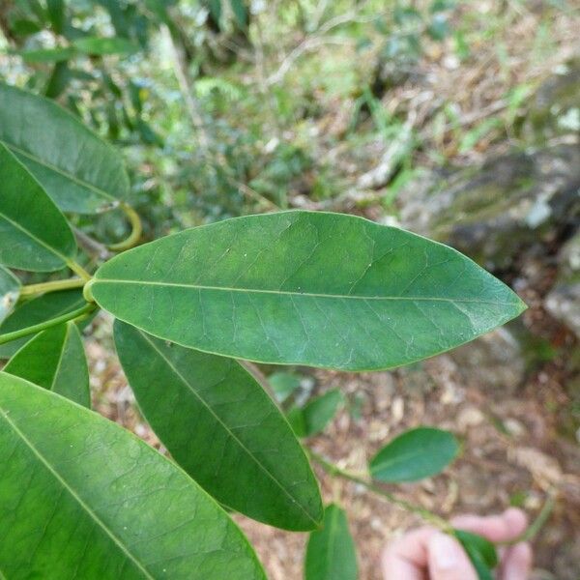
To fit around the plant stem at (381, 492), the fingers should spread 0.1 inches.
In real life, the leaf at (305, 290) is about 4.5 inches long.
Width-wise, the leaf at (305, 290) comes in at 1.6 inches.
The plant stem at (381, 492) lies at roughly 13.0 inches from the camera.
